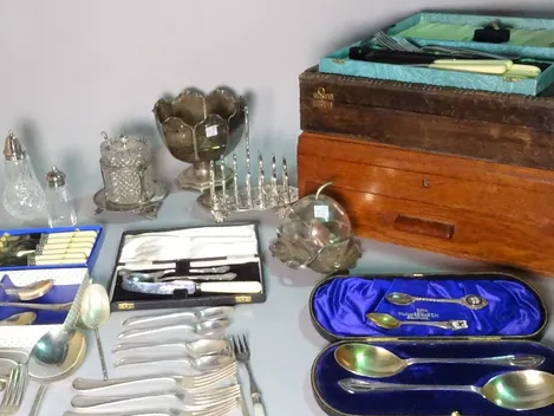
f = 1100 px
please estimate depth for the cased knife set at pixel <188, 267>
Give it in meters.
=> Looks like 1.207 m.
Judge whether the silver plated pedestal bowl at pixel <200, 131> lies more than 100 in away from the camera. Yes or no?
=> No
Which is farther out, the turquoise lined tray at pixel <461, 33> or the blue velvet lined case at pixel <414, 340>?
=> The turquoise lined tray, by depth.
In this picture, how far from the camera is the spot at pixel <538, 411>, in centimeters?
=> The spot at pixel <538, 411> sits about 98.1 cm away.
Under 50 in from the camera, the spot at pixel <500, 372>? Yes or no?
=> Yes
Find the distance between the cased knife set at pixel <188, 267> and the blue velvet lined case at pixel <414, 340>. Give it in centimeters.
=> Best guess: 28.1 cm.
